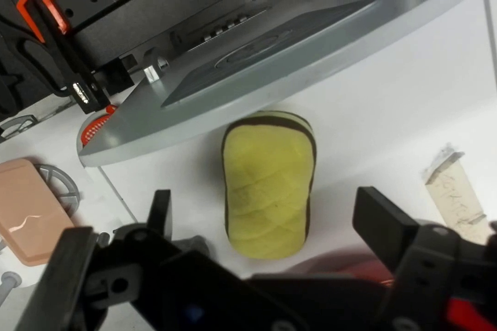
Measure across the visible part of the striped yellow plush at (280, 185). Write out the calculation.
Real size ≈ 4.6 cm
Endpoints: (225, 185), (312, 185)
Size in the image = 312 − 225 = 87 px
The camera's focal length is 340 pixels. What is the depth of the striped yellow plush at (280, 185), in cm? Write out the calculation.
Depth = focal length × real size ÷ size in the image = 340 × 4.6 ÷ 87 = 18.0 cm
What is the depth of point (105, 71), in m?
0.358
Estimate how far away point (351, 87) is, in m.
0.199
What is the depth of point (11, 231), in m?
0.661
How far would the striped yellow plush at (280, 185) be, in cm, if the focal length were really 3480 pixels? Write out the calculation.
Depth = focal length × real size ÷ size in the image = 3480 × 4.6 ÷ 87 = 184.0 cm
